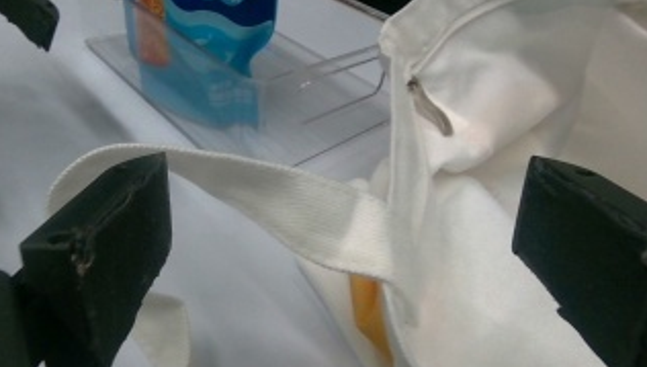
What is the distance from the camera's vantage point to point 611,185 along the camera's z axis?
3.21 inches

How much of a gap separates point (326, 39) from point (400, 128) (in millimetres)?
349

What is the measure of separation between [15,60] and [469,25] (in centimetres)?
36.0

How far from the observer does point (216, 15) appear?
0.862ft

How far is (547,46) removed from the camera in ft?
0.798

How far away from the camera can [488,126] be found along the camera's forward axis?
22.6 centimetres

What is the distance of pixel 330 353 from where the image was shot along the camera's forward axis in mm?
207

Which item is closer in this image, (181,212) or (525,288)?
(525,288)

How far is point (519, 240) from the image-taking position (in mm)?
96

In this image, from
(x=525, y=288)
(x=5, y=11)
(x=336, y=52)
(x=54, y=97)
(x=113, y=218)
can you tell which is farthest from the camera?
(x=336, y=52)

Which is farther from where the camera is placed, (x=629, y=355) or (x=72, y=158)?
(x=72, y=158)

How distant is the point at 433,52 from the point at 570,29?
75 mm

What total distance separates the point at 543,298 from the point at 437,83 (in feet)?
0.377

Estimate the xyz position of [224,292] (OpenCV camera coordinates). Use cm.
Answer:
(-5.0, 5.4, 22.2)

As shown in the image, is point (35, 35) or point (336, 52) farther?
point (336, 52)

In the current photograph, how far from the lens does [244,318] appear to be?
8.40 inches

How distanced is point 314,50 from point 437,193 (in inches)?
11.46

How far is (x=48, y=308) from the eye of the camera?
6.3cm

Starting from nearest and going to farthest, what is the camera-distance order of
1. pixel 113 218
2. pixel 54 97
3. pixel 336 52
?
pixel 113 218
pixel 54 97
pixel 336 52

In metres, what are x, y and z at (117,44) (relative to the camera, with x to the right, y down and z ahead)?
(-0.166, -0.112, 0.343)

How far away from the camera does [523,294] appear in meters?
0.164

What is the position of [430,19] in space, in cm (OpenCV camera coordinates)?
(5.3, -8.2, 22.1)

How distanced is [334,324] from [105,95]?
0.254m
